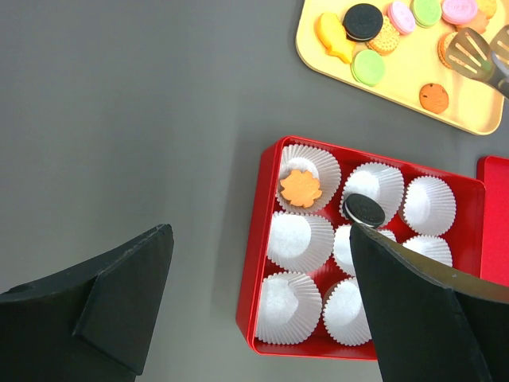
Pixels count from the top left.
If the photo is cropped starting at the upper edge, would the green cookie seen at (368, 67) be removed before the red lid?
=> yes
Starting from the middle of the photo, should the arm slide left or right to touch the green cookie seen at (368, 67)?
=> right
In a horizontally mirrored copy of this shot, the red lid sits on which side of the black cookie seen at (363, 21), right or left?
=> left
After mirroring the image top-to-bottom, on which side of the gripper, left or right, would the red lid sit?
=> right
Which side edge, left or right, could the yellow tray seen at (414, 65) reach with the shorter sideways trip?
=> right
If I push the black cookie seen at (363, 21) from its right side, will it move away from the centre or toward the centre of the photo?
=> toward the centre
